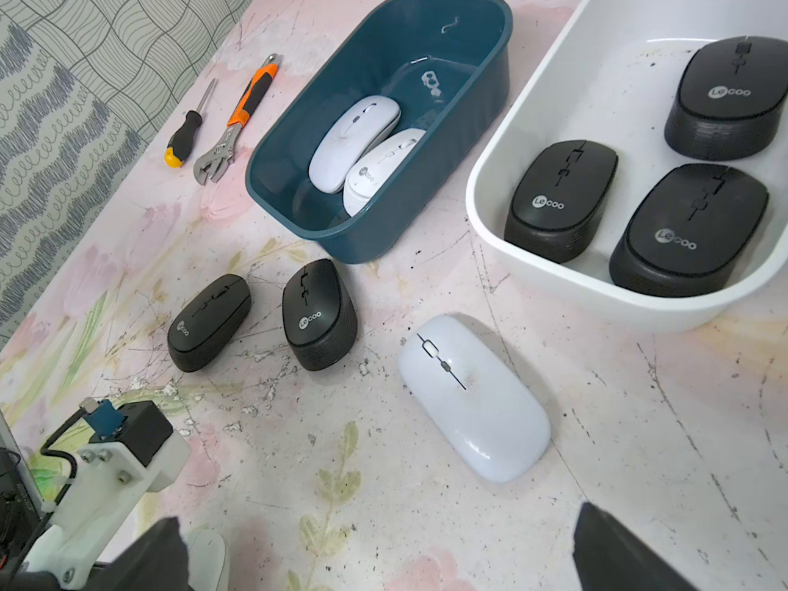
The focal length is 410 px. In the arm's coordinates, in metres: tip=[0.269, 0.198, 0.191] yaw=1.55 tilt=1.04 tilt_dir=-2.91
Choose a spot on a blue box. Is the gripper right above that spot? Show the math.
Blue box: at (441, 32)
Spot straight below the gripper: (495, 550)
Offset right in the image ≈ 0.009 m, after correcting for the viewing angle (in raw pixels, the point is left of the landing spot)
Offset up in the image ≈ 0.409 m
Image right, in the arm's axes = (cos(yaw), sin(yaw)) = (cos(1.55), sin(1.55)) = (0.021, 1.000)
Image up, in the arm's axes = (-sin(yaw), cos(yaw)) = (-1.000, 0.021)
Move = offset right × image right + offset up × image up = 0.009 × (0.021, 1.000) + 0.409 × (-1.000, 0.021) = (-0.409, 0.018) m
Goal = tip + move = (0.269, 0.198) + (-0.409, 0.018) = (-0.140, 0.216) m
Length of the move = √((-0.409)² + 0.018²) = 0.409 m
Lined up (within 0.02 m)? 0.409 ≥ 0.02, so no
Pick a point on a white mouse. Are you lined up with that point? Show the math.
White mouse: at (368, 121)
Spot straight below the gripper: (495, 550)
Offset right in the image ≈ -0.071 m
Offset up in the image ≈ 0.339 m
Image right, in the arm's axes = (cos(yaw), sin(yaw)) = (cos(1.55), sin(1.55)) = (0.021, 1.000)
Image up, in the arm's axes = (-sin(yaw), cos(yaw)) = (-1.000, 0.021)
Move = offset right × image right + offset up × image up = -0.071 × (0.021, 1.000) + 0.339 × (-1.000, 0.021) = (-0.340, -0.064) m
Goal = tip + move = (0.269, 0.198) + (-0.340, -0.064) = (-0.071, 0.134) m
Length of the move = √((-0.340)² + (-0.064)²) = 0.346 m
Lined up (within 0.02 m)? 0.346 ≥ 0.02, so no
